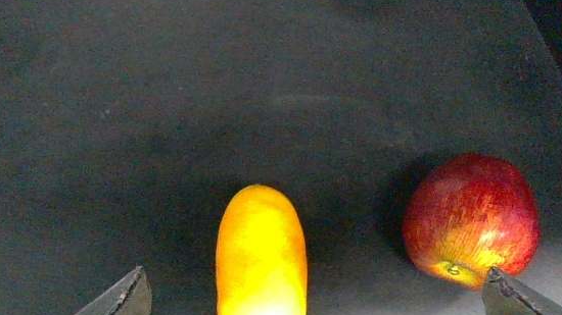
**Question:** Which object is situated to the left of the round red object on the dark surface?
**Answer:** The elongated yellow-orange object

**Question:** distance from fingertips to the red apple at 471,217? Use a full sentence.
**Answer:** The distance separating the red apple at 471,217 from the fingertips is 0.158 m.

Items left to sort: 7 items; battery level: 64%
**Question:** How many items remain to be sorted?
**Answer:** 7 items

**Question:** how far left right up down to get on the point at 262,282
Use a full sentence.
**Answer:** Depth aside, aligning with the point at 262,282 needs a move of 0.016 m left and 0.086 m down.

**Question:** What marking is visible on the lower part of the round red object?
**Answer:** A yellowish patch

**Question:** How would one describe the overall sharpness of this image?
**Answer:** Somewhat soft and grainy

